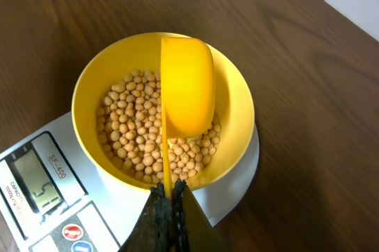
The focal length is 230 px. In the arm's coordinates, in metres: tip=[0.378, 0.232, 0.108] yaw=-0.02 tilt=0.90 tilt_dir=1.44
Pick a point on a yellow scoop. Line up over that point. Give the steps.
Yellow scoop: pixel (187, 83)
Where the gripper would land: (163, 208)
Offset right in the picture ≈ 0.011 m
Offset up in the picture ≈ 0.061 m
Picture right, in the arm's axes = (cos(yaw), sin(yaw)) = (cos(-0.02), sin(-0.02)) = (1.000, -0.020)
Picture up, in the arm's axes = (-sin(yaw), cos(yaw)) = (0.020, 1.000)
Move = offset right × picture right + offset up × picture up = 0.011 × (1.000, -0.020) + 0.061 × (0.020, 1.000) = (0.012, 0.061) m
Target = tip + move = (0.378, 0.232) + (0.012, 0.061) = (0.390, 0.293) m
Length of the move = √(0.012² + 0.061²) = 0.062 m
Already lined up (within 0.02 m)? 0.062 ≥ 0.02, so no
